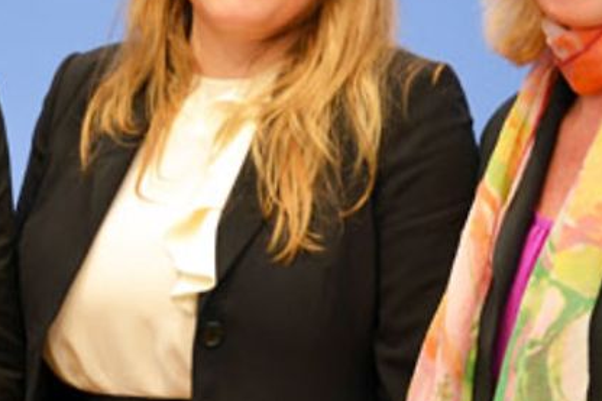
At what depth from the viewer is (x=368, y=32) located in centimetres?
224

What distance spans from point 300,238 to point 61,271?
0.33 m

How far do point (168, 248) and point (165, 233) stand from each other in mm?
21

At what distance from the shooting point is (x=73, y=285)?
86.9 inches

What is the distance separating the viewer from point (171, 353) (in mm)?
2148

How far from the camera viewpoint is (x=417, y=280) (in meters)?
2.13

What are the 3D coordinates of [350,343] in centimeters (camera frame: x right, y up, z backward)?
(6, -18, -213)

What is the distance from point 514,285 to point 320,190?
0.29 m

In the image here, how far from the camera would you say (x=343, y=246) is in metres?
2.12

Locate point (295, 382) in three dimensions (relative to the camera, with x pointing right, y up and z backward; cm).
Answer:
(-1, -23, -212)

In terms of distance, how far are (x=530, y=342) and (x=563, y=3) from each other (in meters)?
0.39

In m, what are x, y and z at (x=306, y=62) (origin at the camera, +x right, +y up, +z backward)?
(0.01, 0.18, -2.25)

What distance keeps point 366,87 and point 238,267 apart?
293 millimetres

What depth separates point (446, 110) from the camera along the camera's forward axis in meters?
2.20

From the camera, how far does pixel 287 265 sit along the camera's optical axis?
212cm

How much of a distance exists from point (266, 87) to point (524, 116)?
1.19 ft

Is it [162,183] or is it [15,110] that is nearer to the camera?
[162,183]

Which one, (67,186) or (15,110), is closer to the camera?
(67,186)

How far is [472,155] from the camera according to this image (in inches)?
87.2

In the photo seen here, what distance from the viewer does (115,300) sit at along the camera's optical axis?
2165 mm
